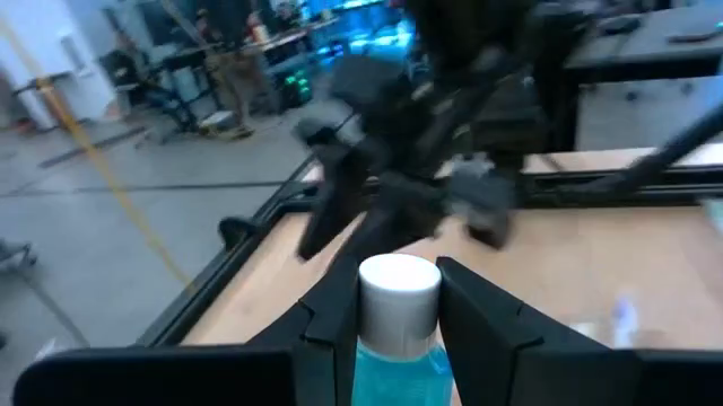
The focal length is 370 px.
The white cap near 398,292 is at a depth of 89 mm.
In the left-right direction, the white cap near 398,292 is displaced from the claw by 2 mm left.
